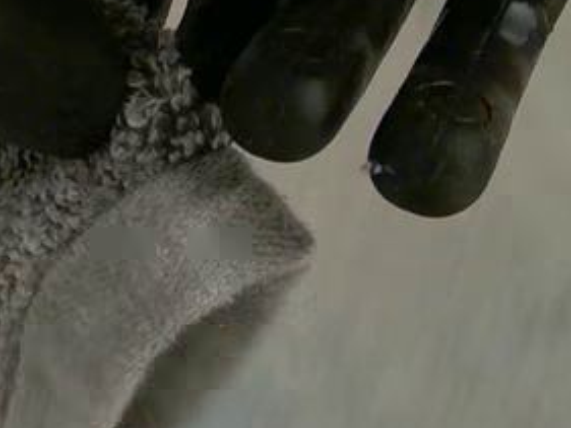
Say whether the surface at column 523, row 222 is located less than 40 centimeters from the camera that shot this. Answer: No
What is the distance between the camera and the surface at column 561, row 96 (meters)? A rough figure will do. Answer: 0.58 meters
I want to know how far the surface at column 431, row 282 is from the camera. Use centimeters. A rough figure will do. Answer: 63 centimeters
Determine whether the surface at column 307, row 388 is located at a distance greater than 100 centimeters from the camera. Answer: No
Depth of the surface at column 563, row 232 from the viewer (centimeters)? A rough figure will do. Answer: 62 centimeters
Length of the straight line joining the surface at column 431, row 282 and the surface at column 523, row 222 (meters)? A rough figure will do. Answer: 0.08 meters
